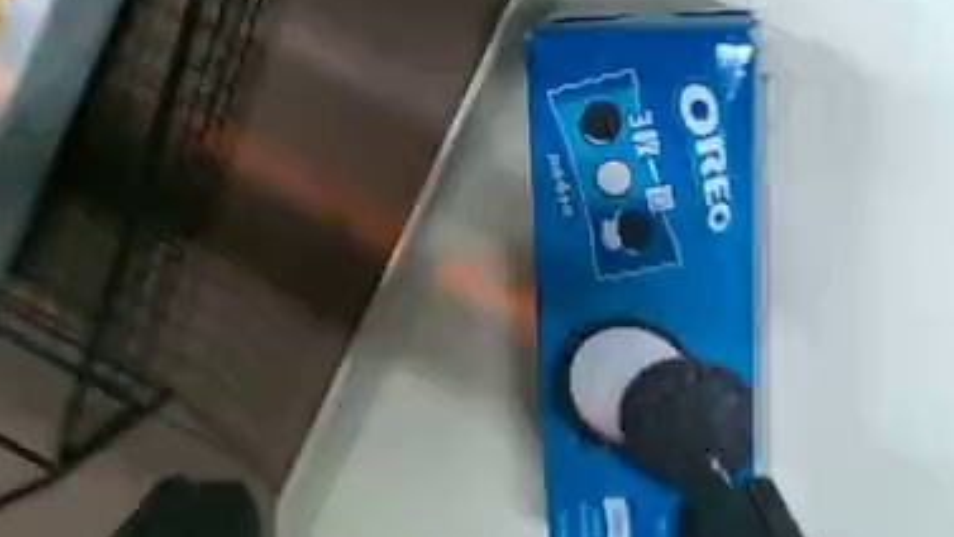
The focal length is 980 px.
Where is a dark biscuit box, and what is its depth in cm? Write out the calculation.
Location: (644, 122)
Opposite edges: (538, 321), (755, 314)
Apparent size = sqrt((755 - 538)**2 + (321 - 314)**2) = 217 px
Actual size ~ 5.9 cm
Depth = focal length * actual size / apparent size = 980 * 5.9 / 217 = 26.6 cm
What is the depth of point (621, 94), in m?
0.252
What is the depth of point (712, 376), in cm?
26.4
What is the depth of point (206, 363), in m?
0.373
